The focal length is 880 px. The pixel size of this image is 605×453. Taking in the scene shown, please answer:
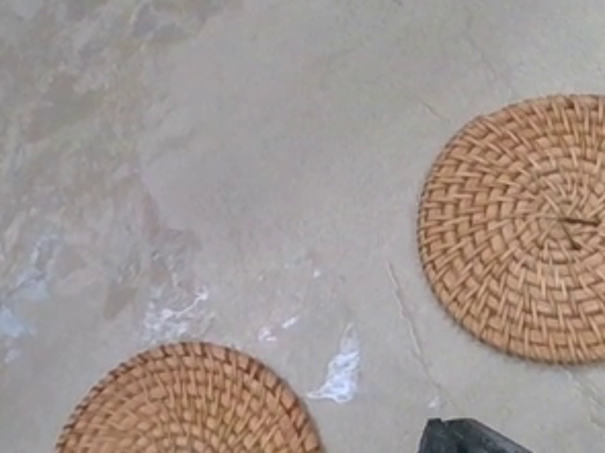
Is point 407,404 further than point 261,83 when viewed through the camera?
No

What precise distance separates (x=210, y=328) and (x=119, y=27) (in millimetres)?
144

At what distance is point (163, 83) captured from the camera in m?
0.375

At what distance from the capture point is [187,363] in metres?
0.332

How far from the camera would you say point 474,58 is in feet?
1.136

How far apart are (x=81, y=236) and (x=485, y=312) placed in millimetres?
165

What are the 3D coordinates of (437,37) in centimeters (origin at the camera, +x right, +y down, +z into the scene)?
(5.1, -7.2, 35.2)

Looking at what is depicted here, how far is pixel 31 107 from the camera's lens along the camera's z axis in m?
0.387

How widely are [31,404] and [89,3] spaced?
181 mm

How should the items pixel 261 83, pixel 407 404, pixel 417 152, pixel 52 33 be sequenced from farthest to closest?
pixel 52 33 > pixel 261 83 > pixel 417 152 > pixel 407 404

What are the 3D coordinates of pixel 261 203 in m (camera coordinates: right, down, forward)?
(-0.017, -0.008, 0.347)

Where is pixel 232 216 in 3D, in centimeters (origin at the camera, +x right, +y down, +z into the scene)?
(-2.9, -0.4, 34.8)

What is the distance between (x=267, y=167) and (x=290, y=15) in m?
0.066

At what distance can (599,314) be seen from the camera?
304mm

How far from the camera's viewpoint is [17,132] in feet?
1.261

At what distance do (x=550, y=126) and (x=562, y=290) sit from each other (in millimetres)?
61

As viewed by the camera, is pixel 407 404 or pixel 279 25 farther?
pixel 279 25

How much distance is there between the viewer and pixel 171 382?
0.330m

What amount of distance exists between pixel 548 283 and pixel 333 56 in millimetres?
124

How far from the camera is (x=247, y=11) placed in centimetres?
37.6

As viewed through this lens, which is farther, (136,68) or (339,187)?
(136,68)

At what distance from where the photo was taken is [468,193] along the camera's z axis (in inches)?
12.86

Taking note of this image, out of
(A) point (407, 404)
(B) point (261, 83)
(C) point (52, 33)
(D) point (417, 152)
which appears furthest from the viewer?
(C) point (52, 33)
